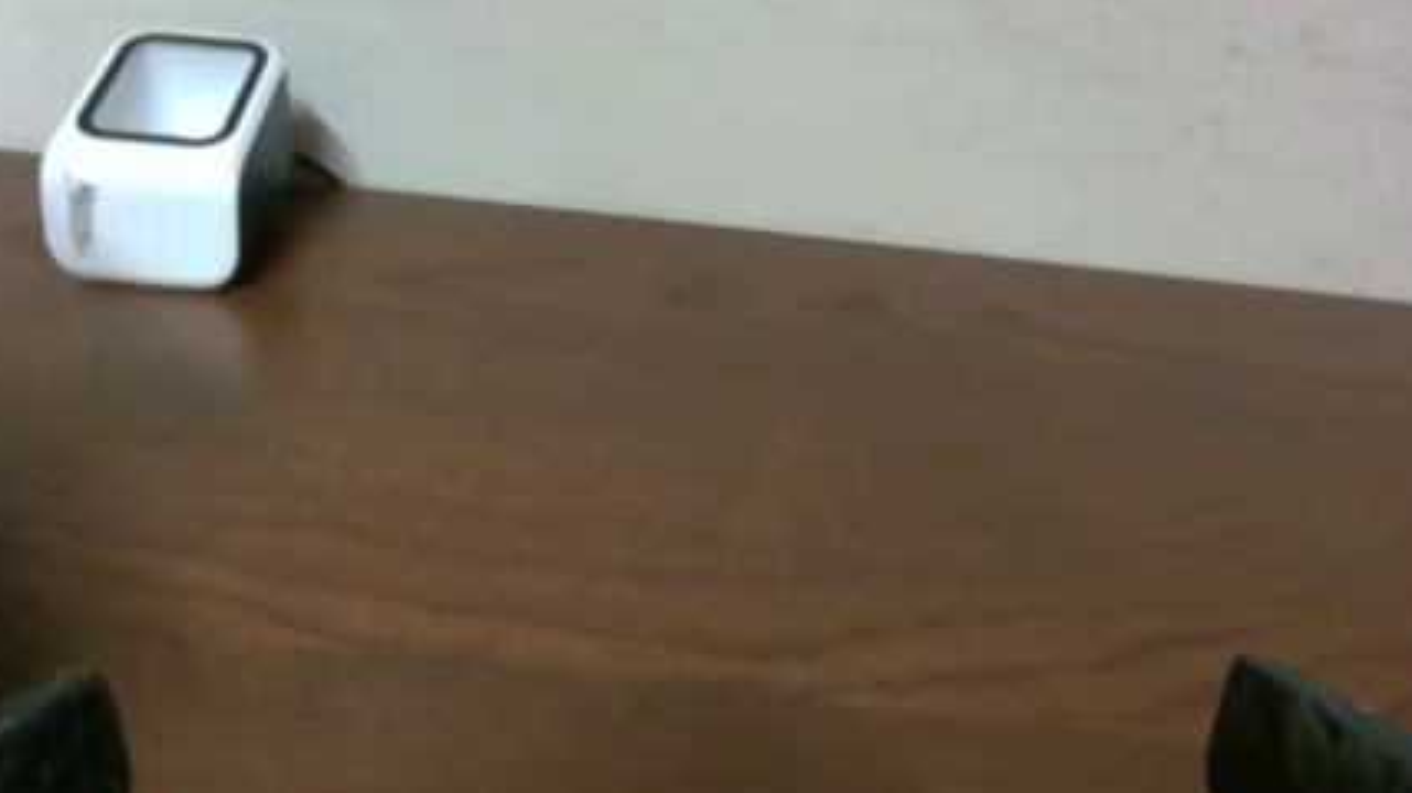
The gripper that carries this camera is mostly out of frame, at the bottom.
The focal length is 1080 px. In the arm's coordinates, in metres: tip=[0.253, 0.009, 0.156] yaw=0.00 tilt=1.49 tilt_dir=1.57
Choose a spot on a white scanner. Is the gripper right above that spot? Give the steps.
White scanner: at (163, 153)
Where the gripper would land: below the picture
Offset right in the picture ~ -0.211 m
Offset up in the picture ~ 0.379 m
Picture right, in the arm's axes = (cos(yaw), sin(yaw)) = (cos(0.00), sin(0.00)) = (1.000, 0.000)
Picture up, in the arm's axes = (-sin(yaw), cos(yaw)) = (0.000, 1.000)
Move = offset right * picture right + offset up * picture up = -0.211 * (1.000, 0.000) + 0.379 * (0.000, 1.000) = (-0.211, 0.379) m
New position = tip + move = (0.253, 0.009) + (-0.211, 0.379) = (0.042, 0.388) m
Length of the move = sqrt((-0.211)**2 + 0.379**2) = 0.434 m
Lined up (within 0.02 m)? 0.434 >= 0.02, so no
